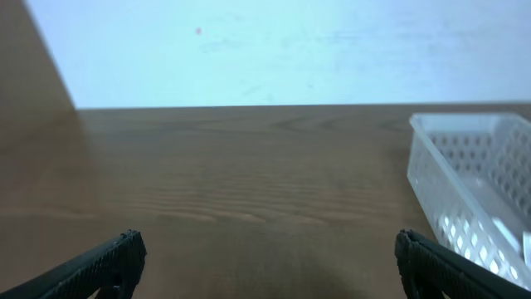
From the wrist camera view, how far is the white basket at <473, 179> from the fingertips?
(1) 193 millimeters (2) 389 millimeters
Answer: (2) 389 millimeters
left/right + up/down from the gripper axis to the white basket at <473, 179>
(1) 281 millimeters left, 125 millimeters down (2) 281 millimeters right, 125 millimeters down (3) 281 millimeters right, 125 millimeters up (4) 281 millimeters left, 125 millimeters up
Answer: (2) 281 millimeters right, 125 millimeters down
